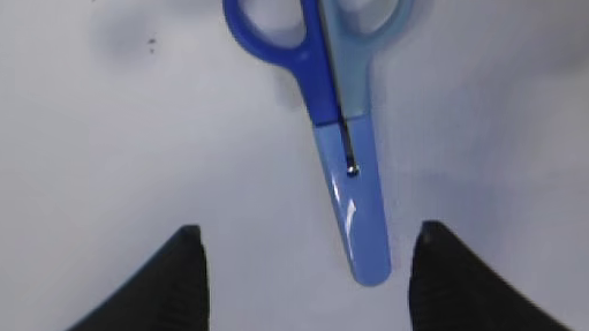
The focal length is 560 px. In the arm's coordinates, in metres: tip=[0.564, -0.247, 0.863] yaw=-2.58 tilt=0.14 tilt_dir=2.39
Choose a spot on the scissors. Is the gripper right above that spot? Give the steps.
Scissors: pixel (327, 87)
Going straight down, the gripper lands at: (296, 97)
Offset right in the image ≈ 0.009 m
Offset up in the image ≈ 0.006 m
Image right, in the arm's axes = (cos(yaw), sin(yaw)) = (cos(-2.58), sin(-2.58)) = (-0.846, -0.533)
Image up, in the arm's axes = (-sin(yaw), cos(yaw)) = (0.533, -0.846)
Move = offset right * image right + offset up * image up = 0.009 * (-0.846, -0.533) + 0.006 * (0.533, -0.846) = (-0.004, -0.010) m
Target = tip + move = (0.564, -0.247) + (-0.004, -0.010) = (0.560, -0.257) m
Distance to move = sqrt((-0.004)^2 + (-0.010)^2) = 0.011 m
Lined up (within 0.02 m)? 0.011 < 0.02, so yes
